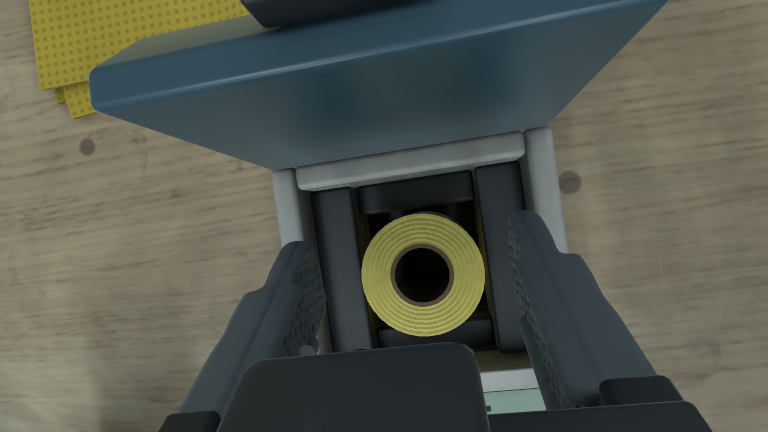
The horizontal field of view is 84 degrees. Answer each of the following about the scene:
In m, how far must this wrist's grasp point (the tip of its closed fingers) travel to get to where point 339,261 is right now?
0.068

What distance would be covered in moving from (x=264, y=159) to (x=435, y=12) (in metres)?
0.105

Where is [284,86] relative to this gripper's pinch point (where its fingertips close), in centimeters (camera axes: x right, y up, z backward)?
(-3.3, 4.6, 6.0)

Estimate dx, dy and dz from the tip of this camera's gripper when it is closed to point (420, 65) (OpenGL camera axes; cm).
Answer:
(-0.2, 5.0, 6.1)

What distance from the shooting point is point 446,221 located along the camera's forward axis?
19.0 centimetres

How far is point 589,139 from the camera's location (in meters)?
0.247

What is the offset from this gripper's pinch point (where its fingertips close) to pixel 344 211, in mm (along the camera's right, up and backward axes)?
(-30, 18, -58)

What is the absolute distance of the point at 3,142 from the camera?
0.301m

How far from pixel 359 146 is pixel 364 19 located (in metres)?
0.084

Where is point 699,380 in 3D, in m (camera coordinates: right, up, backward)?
(0.181, -0.094, -0.243)

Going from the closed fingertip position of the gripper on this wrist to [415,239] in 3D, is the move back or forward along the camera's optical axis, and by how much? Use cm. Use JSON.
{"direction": "forward", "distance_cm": 3.5}

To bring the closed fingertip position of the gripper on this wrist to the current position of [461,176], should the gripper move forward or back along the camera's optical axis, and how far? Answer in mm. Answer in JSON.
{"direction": "forward", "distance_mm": 62}

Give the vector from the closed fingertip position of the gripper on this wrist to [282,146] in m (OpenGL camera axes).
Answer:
(-0.047, 0.041, 0.003)

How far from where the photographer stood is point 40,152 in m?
0.297

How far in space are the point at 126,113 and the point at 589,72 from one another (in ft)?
0.394

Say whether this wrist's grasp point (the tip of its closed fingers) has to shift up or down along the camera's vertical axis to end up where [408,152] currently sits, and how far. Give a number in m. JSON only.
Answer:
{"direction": "up", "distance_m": 0.045}

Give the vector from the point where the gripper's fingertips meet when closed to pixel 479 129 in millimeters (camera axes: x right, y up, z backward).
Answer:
(28, 50, -12)

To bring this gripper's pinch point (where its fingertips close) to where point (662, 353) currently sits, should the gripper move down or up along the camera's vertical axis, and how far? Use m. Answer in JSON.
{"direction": "down", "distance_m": 0.064}

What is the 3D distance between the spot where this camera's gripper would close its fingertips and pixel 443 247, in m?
0.038

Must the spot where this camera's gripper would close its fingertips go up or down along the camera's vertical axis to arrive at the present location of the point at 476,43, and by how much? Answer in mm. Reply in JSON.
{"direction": "up", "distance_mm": 52}
